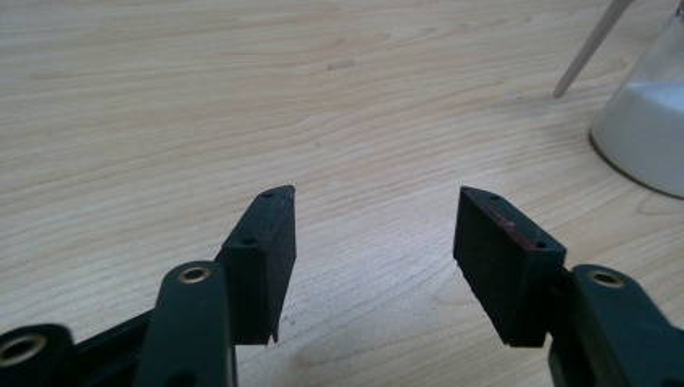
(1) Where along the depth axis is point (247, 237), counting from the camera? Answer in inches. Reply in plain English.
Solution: The range from the camera to point (247, 237) is 2.9 in.
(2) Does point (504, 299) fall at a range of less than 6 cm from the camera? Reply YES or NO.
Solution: NO
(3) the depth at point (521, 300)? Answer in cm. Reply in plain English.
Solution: The depth of point (521, 300) is 7.3 cm.
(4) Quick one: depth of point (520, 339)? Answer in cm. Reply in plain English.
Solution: Point (520, 339) is at a depth of 7.6 cm.
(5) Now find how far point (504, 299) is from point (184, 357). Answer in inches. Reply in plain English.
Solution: The straight-line distance between point (184, 357) and point (504, 299) is 2.6 in.
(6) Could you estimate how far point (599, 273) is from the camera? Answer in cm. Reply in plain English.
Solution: Point (599, 273) appears at a camera distance of 6.5 cm.
